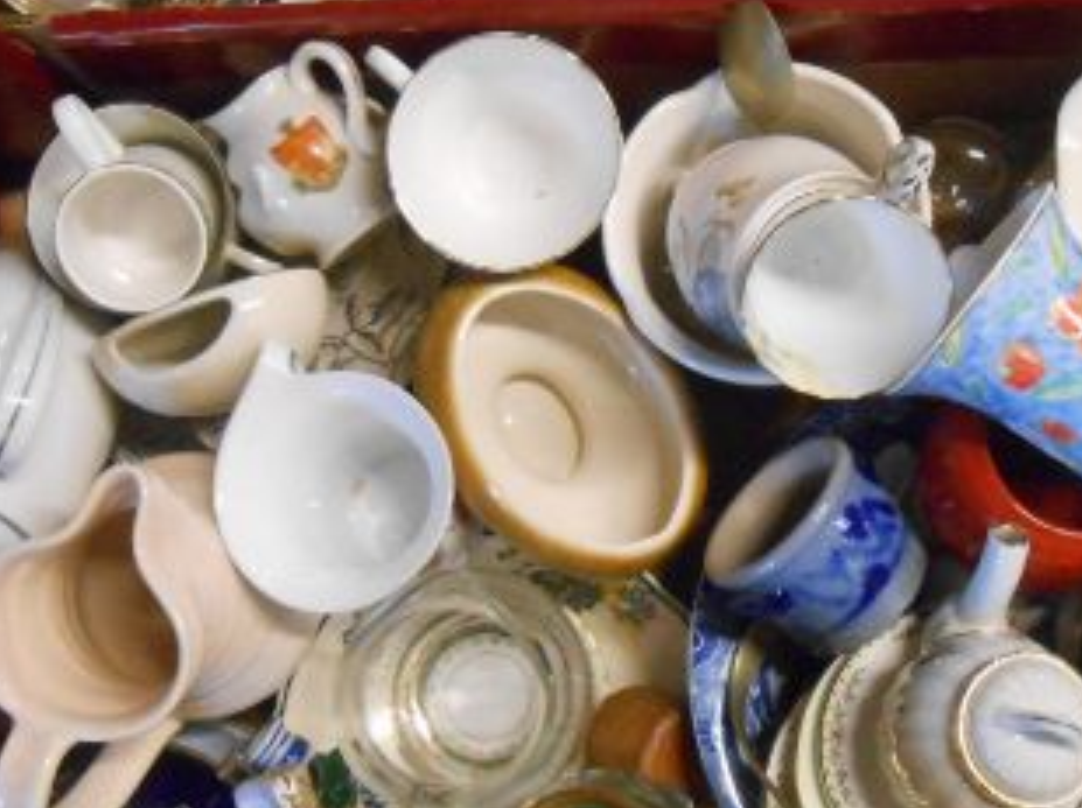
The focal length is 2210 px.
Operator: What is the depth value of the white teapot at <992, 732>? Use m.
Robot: approx. 0.835 metres
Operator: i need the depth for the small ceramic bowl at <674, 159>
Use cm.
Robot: approx. 93.5 centimetres
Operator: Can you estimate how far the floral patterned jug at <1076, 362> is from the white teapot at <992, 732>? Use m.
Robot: approx. 0.144 metres
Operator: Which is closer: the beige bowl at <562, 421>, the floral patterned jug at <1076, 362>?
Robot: the floral patterned jug
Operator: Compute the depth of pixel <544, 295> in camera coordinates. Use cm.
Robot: approx. 92.2 centimetres
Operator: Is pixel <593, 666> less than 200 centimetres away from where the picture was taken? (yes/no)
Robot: yes
